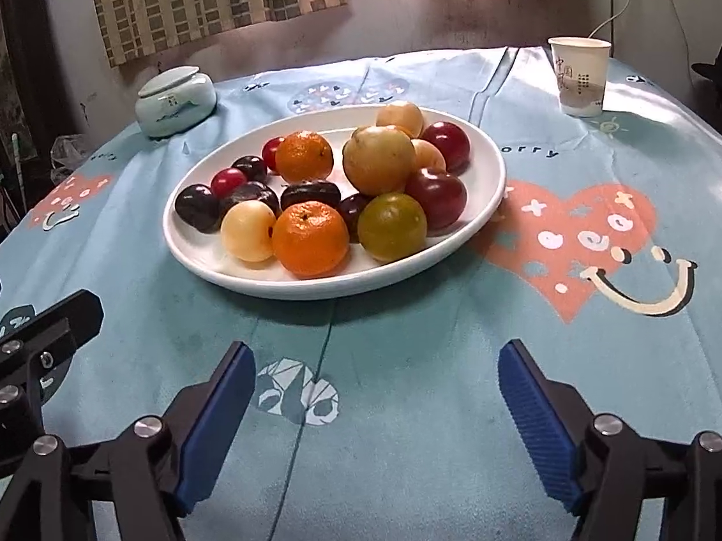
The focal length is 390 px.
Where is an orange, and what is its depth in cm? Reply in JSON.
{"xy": [311, 232], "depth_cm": 21.6}
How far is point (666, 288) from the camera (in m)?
0.184
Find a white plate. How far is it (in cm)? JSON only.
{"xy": [265, 284], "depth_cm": 18.9}
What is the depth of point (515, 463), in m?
0.136
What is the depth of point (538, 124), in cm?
36.2
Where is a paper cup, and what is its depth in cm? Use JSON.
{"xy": [581, 59], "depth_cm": 33.9}
